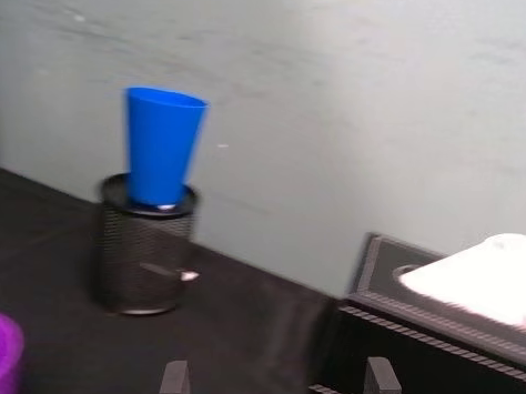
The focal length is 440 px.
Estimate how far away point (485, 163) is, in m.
0.59
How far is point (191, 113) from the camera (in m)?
0.32
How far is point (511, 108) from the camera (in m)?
0.56
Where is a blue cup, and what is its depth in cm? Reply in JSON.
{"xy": [163, 118], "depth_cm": 31.0}
